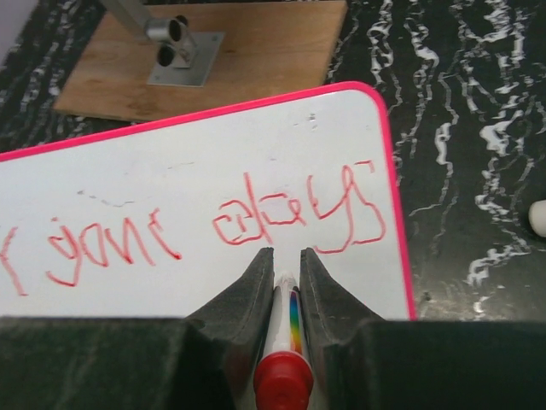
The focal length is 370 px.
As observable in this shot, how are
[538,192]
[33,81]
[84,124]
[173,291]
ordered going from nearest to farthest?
[173,291]
[538,192]
[84,124]
[33,81]

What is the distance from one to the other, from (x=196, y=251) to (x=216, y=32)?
406 millimetres

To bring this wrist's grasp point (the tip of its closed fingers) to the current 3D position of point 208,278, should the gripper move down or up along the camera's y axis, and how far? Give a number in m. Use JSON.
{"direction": "down", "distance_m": 0.037}

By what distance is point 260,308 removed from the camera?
0.088 m

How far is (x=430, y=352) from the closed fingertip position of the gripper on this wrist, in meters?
0.119

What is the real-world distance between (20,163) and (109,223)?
0.256 feet

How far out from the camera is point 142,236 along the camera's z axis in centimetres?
28.0

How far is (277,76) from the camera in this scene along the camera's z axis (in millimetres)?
493

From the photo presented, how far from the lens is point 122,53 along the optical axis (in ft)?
2.017

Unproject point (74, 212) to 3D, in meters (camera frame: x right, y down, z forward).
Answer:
(-0.147, 0.005, 0.281)

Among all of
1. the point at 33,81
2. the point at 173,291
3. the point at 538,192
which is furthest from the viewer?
the point at 33,81

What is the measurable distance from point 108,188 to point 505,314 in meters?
0.350

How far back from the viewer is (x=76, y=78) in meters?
0.630

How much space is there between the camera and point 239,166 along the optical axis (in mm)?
268

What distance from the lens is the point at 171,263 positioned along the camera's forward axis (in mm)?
282

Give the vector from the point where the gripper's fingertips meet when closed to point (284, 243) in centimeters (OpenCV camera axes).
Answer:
(0.9, 0.9, 12.5)

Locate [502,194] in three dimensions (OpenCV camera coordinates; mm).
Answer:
(230, -11, 358)

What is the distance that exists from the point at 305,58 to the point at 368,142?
0.277m

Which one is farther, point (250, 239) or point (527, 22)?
point (527, 22)

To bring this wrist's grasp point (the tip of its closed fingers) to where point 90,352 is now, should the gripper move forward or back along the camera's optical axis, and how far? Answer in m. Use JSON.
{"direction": "back", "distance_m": 0.116}

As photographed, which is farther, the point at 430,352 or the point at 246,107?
the point at 246,107

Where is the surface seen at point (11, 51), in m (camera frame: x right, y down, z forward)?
(-0.513, -0.301, 0.749)

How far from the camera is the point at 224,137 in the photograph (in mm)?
266

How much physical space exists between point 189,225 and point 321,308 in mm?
206

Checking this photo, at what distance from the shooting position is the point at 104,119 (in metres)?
0.585

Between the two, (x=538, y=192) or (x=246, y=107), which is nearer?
(x=246, y=107)

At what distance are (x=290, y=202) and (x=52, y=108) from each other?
558 mm
